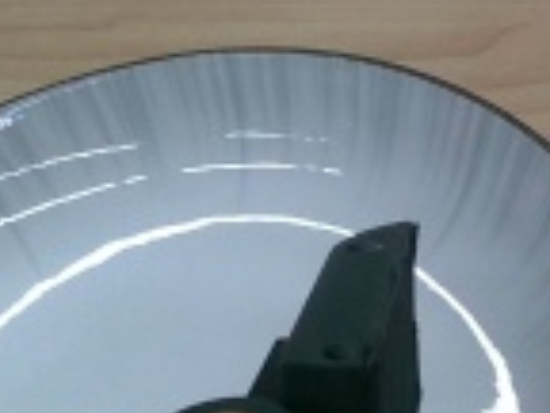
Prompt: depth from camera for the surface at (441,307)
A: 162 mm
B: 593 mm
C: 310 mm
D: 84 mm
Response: A

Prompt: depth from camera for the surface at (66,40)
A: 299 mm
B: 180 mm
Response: A

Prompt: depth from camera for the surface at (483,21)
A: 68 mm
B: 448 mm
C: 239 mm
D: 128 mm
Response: C

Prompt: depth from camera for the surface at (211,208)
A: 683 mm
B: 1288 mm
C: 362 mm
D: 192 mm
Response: D

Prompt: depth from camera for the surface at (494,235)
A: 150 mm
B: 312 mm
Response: A

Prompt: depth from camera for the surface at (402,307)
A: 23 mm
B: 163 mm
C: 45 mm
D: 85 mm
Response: D

